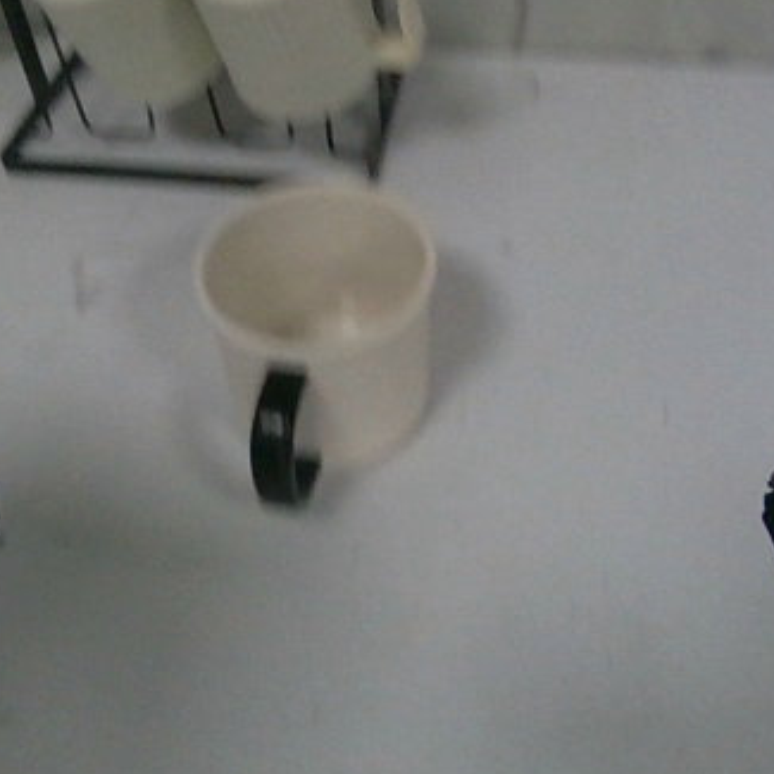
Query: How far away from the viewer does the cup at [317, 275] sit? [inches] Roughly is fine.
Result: 18 in.
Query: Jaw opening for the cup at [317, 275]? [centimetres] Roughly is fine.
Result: 8 cm.
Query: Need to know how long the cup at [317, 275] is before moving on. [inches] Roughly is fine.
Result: 5 in.
